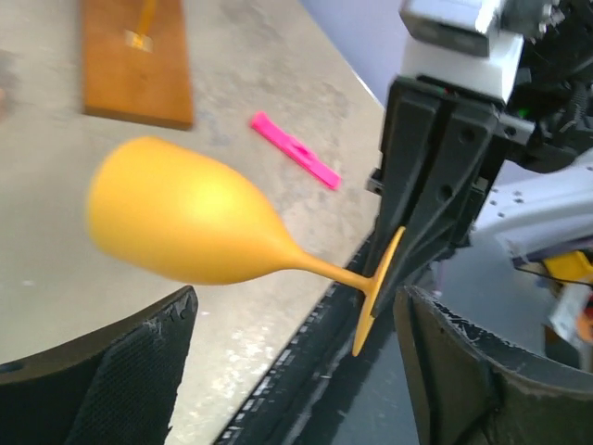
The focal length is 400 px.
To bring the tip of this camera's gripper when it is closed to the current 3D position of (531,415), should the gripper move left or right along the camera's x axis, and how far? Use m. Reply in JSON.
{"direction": "right", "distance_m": 0.035}

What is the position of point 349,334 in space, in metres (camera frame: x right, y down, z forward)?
(0.072, 0.150, 0.531)

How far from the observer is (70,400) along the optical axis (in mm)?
76

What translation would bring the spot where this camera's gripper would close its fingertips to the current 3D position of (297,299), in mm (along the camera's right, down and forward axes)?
(0, 73, 366)

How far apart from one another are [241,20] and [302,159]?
251 mm

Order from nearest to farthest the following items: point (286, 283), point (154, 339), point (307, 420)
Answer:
point (154, 339)
point (307, 420)
point (286, 283)

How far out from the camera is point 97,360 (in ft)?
0.279

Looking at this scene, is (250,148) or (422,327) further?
(250,148)

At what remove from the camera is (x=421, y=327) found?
12.7 centimetres

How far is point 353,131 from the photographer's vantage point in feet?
2.274

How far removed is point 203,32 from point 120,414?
59.5 centimetres

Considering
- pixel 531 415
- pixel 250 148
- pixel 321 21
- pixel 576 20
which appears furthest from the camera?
pixel 321 21

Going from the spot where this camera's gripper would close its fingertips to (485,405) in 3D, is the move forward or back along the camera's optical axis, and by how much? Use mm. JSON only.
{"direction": "back", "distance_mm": 70}

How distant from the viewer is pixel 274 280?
1.664ft

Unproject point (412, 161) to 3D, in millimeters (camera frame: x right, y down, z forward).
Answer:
(64, -33, 214)

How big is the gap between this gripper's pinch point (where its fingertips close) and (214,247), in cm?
8.4

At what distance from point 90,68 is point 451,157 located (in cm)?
42.3

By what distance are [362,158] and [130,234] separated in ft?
1.689

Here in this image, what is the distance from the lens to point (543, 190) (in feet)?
1.534

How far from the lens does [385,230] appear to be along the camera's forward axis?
8.79 inches

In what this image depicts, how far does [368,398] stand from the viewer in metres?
0.508

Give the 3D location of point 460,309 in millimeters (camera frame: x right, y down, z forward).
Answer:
(283, 149, 666)

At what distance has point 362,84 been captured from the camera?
75.7cm

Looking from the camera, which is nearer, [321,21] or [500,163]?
[500,163]

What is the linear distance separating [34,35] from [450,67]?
464 mm

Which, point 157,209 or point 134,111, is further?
point 134,111

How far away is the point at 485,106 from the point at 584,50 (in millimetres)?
82
